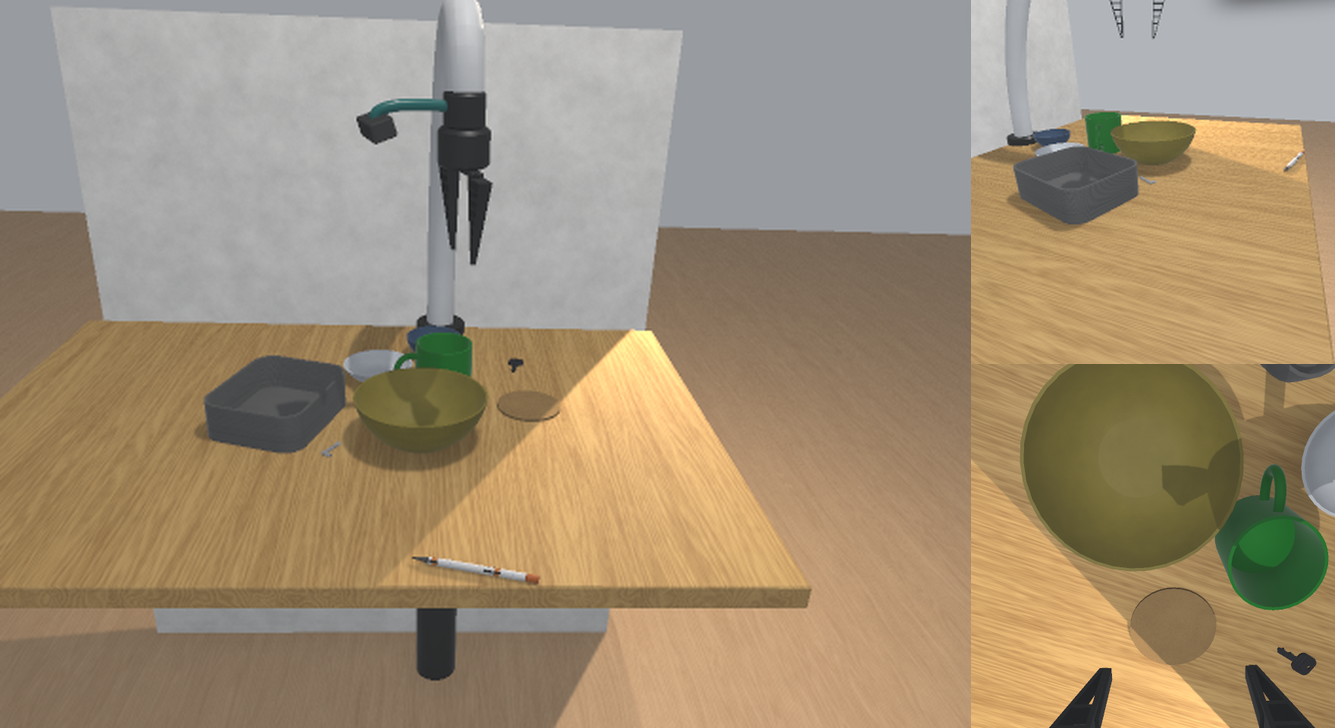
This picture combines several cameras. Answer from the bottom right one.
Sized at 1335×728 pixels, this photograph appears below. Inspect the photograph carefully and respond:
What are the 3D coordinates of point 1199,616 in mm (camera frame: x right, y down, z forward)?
(51, 78, 449)

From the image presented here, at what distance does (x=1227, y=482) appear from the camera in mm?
356

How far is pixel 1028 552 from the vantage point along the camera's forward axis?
0.432 metres

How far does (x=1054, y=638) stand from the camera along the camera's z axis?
0.464 meters

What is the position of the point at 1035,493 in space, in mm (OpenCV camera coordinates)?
(-100, -44, 350)

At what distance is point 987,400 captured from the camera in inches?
15.16

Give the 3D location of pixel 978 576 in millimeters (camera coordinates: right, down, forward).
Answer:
(-185, 32, 441)

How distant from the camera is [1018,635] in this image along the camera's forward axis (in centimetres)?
46.4

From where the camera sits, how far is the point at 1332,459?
39.3 centimetres

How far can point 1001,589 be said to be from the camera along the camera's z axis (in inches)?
17.55

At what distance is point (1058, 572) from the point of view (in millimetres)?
439

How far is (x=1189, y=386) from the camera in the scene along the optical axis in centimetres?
33.9

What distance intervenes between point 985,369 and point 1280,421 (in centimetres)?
27.8

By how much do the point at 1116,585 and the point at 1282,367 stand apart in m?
0.265

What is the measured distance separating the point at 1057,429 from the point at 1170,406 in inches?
4.07
